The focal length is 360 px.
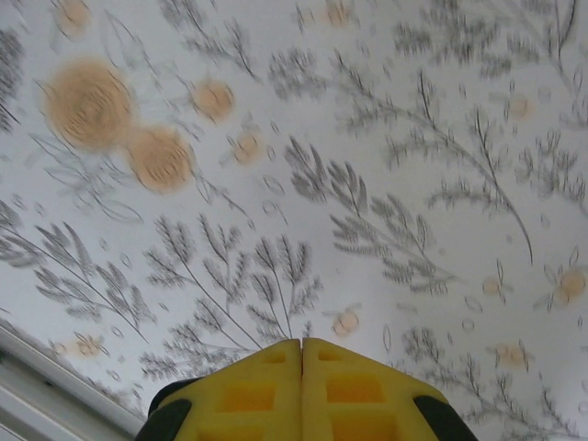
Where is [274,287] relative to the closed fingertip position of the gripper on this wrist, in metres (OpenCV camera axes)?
(-0.012, -0.003, 0.084)

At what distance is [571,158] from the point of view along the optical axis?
173 millimetres

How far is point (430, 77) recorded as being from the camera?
6.62 inches

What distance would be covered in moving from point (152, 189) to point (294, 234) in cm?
7.2

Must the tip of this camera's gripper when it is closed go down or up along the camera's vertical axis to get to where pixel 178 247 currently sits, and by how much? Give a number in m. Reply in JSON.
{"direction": "up", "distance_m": 0.022}

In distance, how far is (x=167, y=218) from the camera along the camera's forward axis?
173 mm

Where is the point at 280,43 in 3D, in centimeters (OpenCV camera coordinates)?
(-0.7, -8.2, 16.5)

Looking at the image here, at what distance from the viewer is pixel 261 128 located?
0.169 metres

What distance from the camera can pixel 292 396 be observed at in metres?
0.064

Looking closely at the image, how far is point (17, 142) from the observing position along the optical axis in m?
0.168

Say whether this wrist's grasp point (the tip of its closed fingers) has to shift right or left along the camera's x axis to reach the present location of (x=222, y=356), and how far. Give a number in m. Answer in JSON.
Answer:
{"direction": "left", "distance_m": 0.039}

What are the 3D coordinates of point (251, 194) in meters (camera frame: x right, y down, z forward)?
(-0.022, -0.012, 0.172)

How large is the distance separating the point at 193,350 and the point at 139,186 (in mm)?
86

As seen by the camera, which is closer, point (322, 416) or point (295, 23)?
point (322, 416)

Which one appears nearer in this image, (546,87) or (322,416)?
(322,416)

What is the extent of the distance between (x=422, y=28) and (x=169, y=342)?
195 millimetres

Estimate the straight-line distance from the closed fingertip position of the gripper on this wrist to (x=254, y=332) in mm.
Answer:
91

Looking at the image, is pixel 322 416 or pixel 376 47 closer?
pixel 322 416

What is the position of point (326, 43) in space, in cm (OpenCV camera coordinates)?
(1.4, -8.2, 16.6)

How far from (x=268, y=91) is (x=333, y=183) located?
0.053 meters

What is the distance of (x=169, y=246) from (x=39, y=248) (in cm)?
6.4

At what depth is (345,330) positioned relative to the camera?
180 millimetres

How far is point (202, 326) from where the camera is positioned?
0.179 meters

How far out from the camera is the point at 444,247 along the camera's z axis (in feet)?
0.581

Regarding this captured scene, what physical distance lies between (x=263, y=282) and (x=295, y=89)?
3.68 inches
